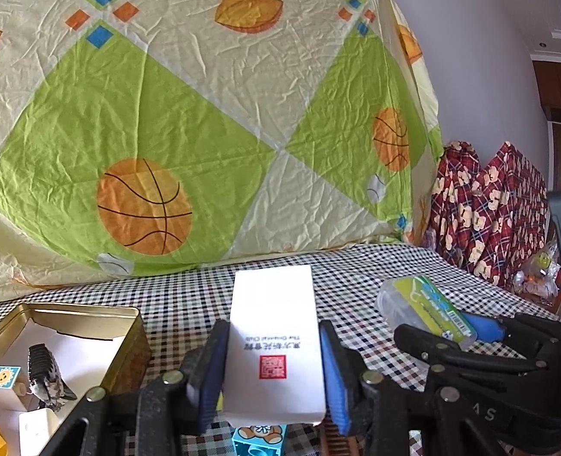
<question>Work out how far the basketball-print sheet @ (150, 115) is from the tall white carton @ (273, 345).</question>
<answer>15.4 inches</answer>
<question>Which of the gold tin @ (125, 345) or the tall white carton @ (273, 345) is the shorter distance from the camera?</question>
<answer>the tall white carton</answer>
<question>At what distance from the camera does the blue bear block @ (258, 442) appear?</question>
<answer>4.7 inches</answer>
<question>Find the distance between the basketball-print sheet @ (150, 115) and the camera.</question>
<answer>13.8 inches</answer>
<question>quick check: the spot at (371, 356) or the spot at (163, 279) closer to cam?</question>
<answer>the spot at (371, 356)</answer>
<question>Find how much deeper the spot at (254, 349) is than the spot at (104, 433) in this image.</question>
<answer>2.3 inches</answer>
